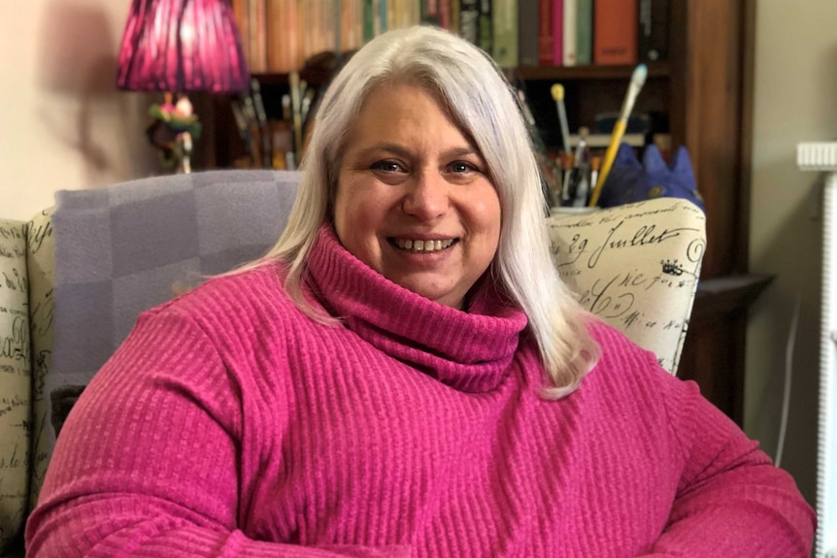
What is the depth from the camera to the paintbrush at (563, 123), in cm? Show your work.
Opposite edges: (556, 83), (565, 152)
True size parallel to the image plane ≈ 14.7 cm
Apparent size = √((565 - 556)² + (152 - 83)²) = 70 px
Focal length ≈ 860 px
Distance = focal length · true size / apparent size = 860 · 14.7 / 70 = 180.6 cm
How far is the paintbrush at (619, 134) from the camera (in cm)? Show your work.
Opposite edges: (644, 63), (589, 205)
True size parallel to the image plane ≈ 30.8 cm
Apparent size = √((644 - 589)² + (205 - 63)²) = 152 px
Distance = focal length · true size / apparent size = 860 · 30.8 / 152 = 174.3 cm
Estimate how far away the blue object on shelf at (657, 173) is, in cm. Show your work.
Opposite edges: (598, 202), (704, 205)
True size parallel to the image plane ≈ 20.1 cm
Apparent size = √((704 - 598)² + (205 - 202)²) = 106 px
Distance = focal length · true size / apparent size = 860 · 20.1 / 106 = 163.1 cm
